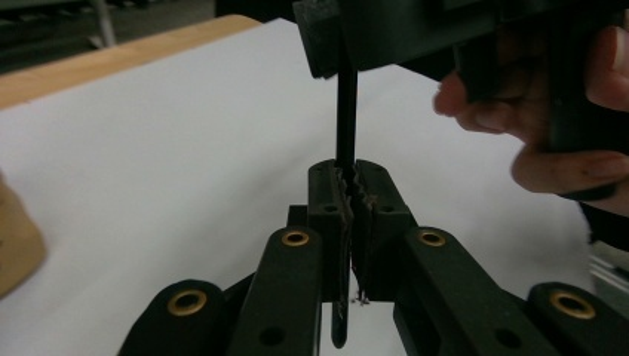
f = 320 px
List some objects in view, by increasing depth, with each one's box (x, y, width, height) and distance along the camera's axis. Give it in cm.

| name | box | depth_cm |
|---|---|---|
| brown object | [0, 179, 46, 118] | 18.0 |
| brown object | [0, 15, 260, 95] | 33.5 |

